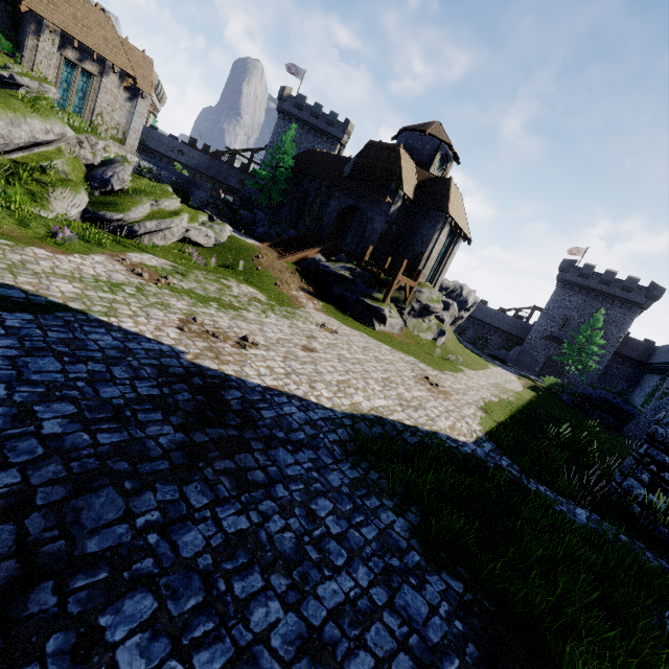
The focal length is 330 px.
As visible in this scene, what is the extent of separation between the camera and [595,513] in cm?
953

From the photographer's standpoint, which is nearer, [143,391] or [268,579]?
[268,579]

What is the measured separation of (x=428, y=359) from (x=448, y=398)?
7.01 metres

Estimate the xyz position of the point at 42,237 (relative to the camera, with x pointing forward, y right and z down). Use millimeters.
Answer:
(10234, -8939, -2958)

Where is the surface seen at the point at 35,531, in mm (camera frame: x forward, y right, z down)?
(3143, -2814, 1851)

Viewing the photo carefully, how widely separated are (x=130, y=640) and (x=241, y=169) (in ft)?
197

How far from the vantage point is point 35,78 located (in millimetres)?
20953

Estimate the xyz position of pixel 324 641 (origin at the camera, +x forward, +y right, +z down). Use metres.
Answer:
(3.45, -0.10, 3.16)

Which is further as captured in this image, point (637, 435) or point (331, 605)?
point (637, 435)

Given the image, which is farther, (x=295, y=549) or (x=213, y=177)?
(x=213, y=177)

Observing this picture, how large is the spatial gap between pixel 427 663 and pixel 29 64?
37.6 metres

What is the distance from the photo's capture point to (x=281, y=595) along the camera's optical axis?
3.69 metres

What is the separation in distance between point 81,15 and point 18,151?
21.5 metres

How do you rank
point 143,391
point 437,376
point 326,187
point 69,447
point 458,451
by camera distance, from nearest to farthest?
point 69,447
point 143,391
point 458,451
point 437,376
point 326,187

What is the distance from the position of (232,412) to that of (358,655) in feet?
12.9

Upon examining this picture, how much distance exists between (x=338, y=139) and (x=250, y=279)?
1652 inches

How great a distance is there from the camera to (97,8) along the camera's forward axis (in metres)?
25.8

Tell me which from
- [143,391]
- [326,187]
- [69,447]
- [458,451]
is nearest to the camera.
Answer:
[69,447]

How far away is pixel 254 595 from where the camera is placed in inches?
140

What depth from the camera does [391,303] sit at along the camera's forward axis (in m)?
24.3

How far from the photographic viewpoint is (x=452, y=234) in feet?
97.1

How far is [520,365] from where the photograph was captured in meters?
50.6

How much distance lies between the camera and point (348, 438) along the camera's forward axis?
294 inches
